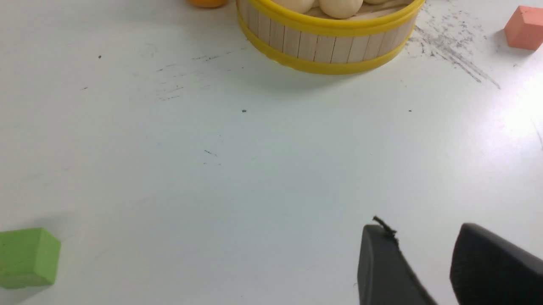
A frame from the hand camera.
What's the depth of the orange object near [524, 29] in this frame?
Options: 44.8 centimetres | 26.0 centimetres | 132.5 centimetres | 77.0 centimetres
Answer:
44.8 centimetres
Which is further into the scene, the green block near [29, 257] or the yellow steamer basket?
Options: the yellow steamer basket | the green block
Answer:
the yellow steamer basket
